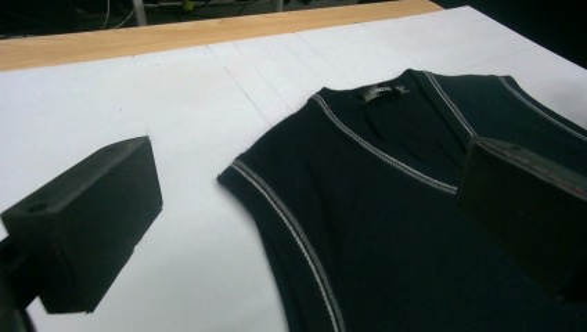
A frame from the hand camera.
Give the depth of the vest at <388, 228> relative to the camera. 21.3 cm from the camera.
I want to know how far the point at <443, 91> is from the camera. The depth is 34.8 cm.
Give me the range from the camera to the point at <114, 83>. 27.6 cm, roughly.
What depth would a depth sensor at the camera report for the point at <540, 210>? Looks like 6.4 cm.
